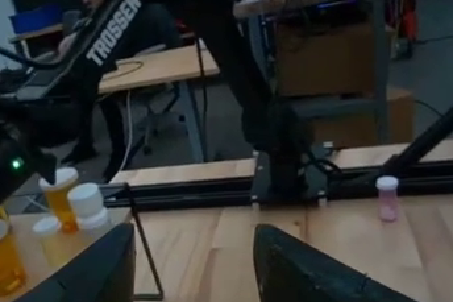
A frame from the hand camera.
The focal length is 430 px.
Grasp planning: width of the white cap at 86,195, in millimetres? A rough figure will do.
Maybe 34 mm.

Which is nearer to us in this shot, the white cap at 86,195 or the pink bottle at 387,182?
The closer one is the white cap.

